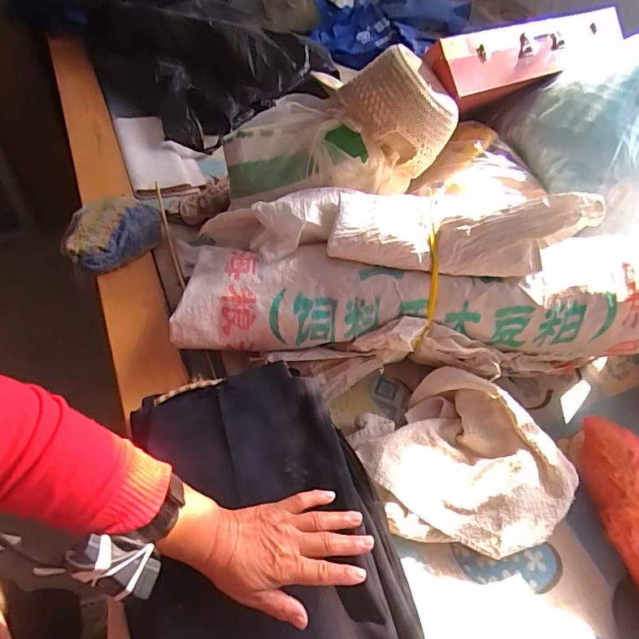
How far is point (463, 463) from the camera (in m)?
0.570
